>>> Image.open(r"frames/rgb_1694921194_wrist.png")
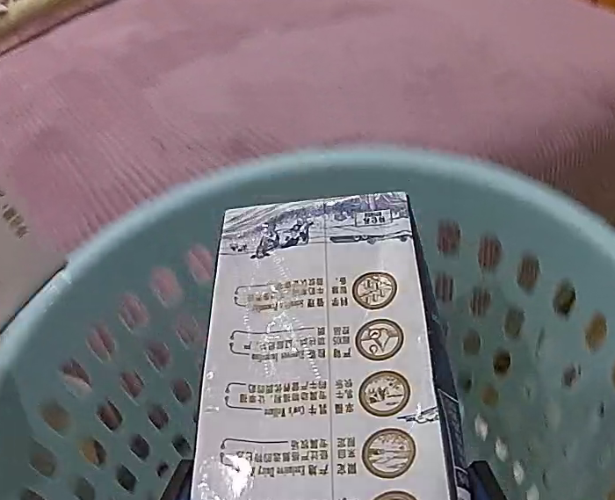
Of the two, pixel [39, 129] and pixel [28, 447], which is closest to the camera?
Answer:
pixel [28, 447]
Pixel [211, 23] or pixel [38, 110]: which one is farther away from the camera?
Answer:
pixel [211, 23]
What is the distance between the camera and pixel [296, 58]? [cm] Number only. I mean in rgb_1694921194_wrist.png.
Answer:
78.7
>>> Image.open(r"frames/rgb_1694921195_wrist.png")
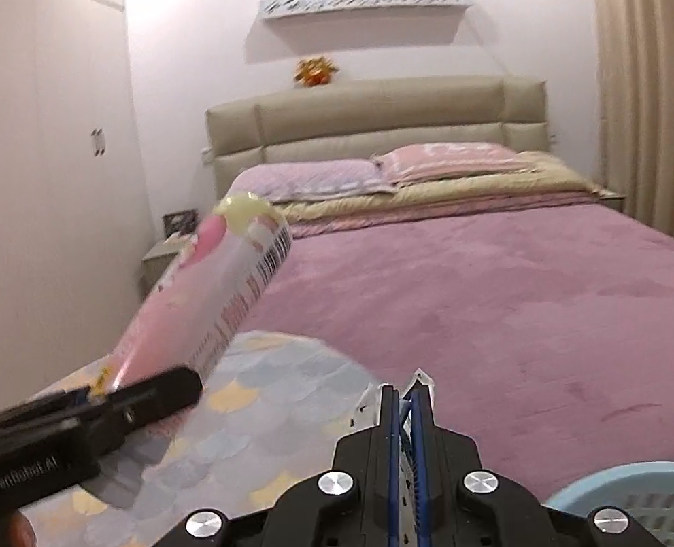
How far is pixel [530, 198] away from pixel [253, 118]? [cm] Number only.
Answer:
145.0
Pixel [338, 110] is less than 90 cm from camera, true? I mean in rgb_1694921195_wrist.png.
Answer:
no
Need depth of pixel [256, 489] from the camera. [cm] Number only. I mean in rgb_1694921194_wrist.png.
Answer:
9.1
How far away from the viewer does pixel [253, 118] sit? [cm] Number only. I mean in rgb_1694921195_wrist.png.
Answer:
211.1
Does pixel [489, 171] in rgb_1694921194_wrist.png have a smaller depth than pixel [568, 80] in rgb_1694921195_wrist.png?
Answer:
yes
